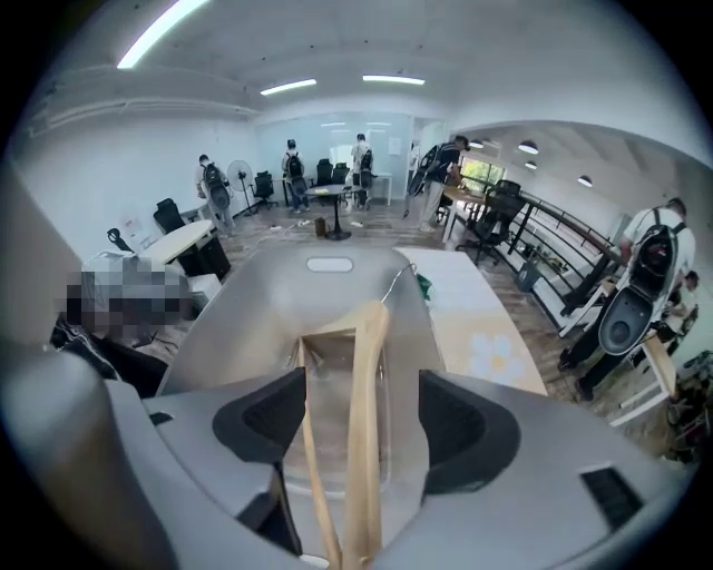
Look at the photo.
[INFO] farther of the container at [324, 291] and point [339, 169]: point [339, 169]
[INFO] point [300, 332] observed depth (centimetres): 36
